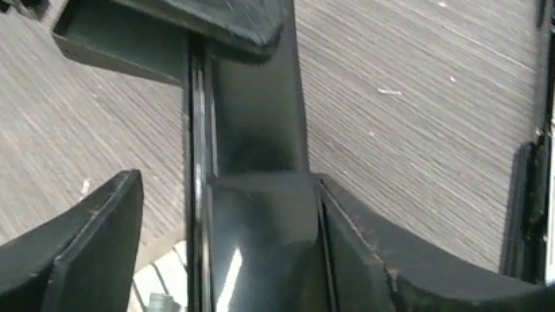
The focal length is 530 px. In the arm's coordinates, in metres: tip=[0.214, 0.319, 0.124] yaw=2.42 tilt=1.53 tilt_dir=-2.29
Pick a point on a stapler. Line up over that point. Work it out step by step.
Stapler: at (245, 128)
Spot straight below the gripper: (222, 183)
Offset right in the image ≈ 0.013 m
Offset up in the image ≈ -0.001 m
Image right, in the arm's axes = (cos(yaw), sin(yaw)) = (cos(2.42), sin(2.42)) = (-0.751, 0.661)
Image up, in the arm's axes = (-sin(yaw), cos(yaw)) = (-0.661, -0.751)
Move = offset right · image right + offset up · image up = 0.013 · (-0.751, 0.661) + (-0.001) · (-0.661, -0.751) = (-0.009, 0.009) m
New position = tip + move = (0.214, 0.319) + (-0.009, 0.009) = (0.205, 0.328) m
Length of the move = √((-0.009)² + 0.009²) = 0.013 m
Lined up already (within 0.02 m)? 0.013 < 0.02, so yes
